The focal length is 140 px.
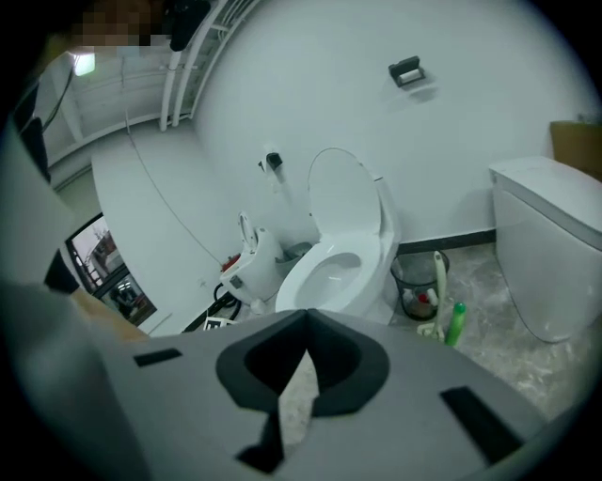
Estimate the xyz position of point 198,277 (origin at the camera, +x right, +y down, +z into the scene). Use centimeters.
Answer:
(-133.2, 46.1, 146.7)

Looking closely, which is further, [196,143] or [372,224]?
[196,143]

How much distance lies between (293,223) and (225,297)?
48.55 inches

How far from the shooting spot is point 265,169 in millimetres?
1055

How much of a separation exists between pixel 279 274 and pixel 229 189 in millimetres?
1356

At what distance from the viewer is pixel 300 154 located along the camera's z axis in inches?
39.01

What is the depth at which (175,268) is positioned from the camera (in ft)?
4.272

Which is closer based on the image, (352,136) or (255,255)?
(352,136)

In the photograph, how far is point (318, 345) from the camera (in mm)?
87

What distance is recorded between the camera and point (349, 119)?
69.3 centimetres

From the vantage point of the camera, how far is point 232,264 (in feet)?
4.999

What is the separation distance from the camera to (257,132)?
1072mm

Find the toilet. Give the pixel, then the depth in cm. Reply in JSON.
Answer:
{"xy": [342, 262], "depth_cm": 65.3}

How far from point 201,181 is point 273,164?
1.296 m

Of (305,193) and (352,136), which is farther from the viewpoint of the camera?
(305,193)

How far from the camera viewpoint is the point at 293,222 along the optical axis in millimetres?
1401

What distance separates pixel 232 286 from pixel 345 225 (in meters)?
1.002

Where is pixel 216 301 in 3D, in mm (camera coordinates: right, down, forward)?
(-1079, 735, 1467)
